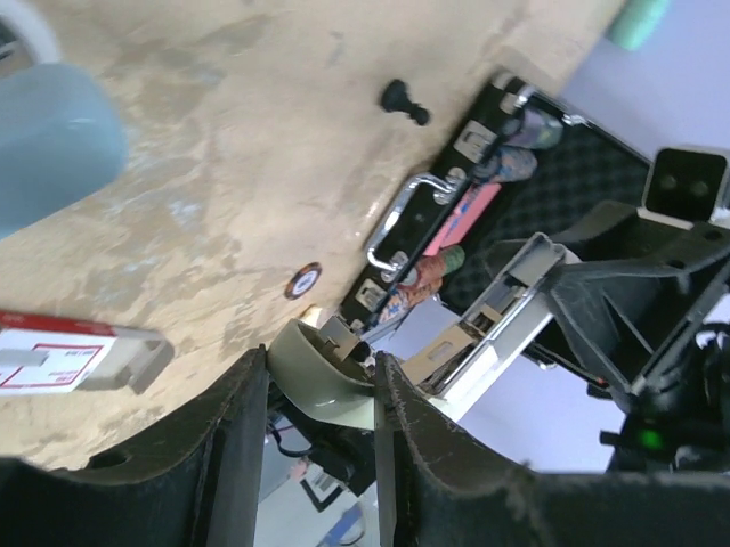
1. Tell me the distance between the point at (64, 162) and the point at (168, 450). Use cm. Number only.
7.7
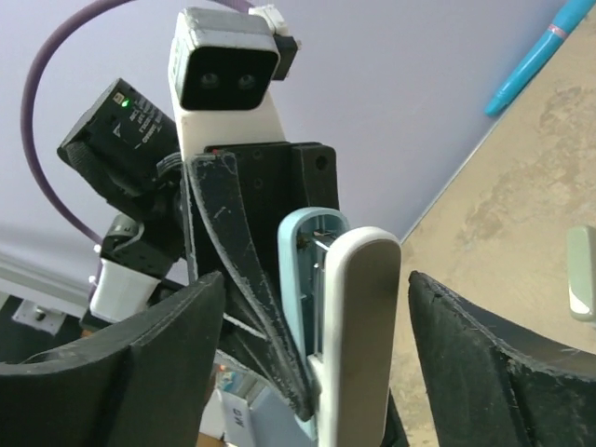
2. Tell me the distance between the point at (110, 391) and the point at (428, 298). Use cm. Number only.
8.8
